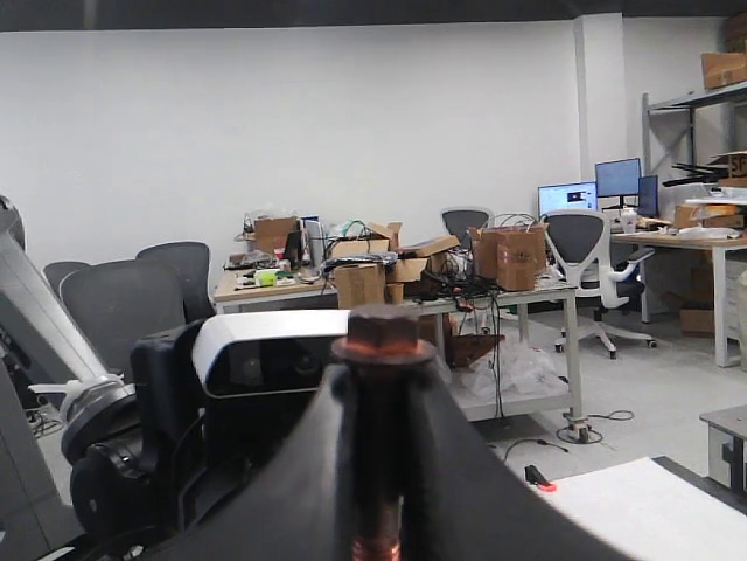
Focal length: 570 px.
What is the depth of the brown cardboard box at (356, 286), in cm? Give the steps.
True size ≈ 18.3 cm
Opposite edges: (337, 288), (384, 284)
Size in pixels = √((384 − 337)² + (288 − 284)²) = 47 px
Depth = focal length × true size / size in pixels = 570 × 18.3 / 47 = 221.9 cm
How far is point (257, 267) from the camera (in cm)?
329.0
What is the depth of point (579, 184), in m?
4.037
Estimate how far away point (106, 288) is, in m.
2.056
